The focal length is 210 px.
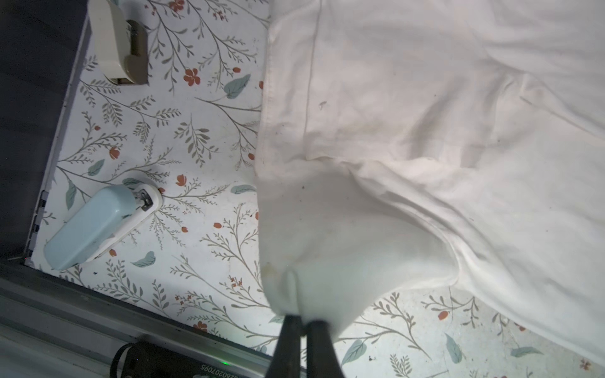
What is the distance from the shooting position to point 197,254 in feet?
0.752

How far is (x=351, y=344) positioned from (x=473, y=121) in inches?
9.60

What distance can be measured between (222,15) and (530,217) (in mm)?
367

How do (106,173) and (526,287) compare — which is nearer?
(526,287)

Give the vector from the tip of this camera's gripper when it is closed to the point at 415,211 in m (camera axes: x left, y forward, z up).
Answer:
(-0.111, 0.113, 0.031)

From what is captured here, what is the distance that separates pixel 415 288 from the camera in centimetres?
21.4

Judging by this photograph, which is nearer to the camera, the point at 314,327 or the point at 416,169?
the point at 314,327

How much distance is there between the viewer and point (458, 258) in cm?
20.6

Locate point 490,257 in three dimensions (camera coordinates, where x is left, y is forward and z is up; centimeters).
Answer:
(-17.8, 20.1, -6.1)

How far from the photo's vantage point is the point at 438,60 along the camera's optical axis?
0.214m

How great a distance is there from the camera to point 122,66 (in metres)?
0.203

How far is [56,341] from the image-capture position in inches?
9.48

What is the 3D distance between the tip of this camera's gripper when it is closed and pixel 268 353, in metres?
0.176

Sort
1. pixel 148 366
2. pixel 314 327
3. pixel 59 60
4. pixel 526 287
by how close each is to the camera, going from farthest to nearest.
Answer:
pixel 59 60
pixel 148 366
pixel 526 287
pixel 314 327

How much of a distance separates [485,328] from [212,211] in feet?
0.988

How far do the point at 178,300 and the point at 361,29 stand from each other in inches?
13.05

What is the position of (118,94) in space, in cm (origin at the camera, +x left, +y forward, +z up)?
(20.3, 23.3, 9.7)

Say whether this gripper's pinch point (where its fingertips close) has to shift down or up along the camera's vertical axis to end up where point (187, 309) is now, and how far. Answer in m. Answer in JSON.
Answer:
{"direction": "down", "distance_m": 0.071}

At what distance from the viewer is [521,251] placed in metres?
0.206

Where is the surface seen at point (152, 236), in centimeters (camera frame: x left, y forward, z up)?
(16.5, 23.2, -4.8)

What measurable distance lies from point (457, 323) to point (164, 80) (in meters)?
0.389

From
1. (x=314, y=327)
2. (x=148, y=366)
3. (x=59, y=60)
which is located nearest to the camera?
(x=314, y=327)

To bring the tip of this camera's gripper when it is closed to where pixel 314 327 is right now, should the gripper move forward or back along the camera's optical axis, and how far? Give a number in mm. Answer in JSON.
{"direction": "back", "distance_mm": 19}

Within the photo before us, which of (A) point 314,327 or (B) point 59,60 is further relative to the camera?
(B) point 59,60

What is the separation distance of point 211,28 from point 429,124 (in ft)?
0.808

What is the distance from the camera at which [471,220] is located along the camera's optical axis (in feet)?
0.686

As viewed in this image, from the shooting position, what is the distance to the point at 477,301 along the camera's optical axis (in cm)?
21.3
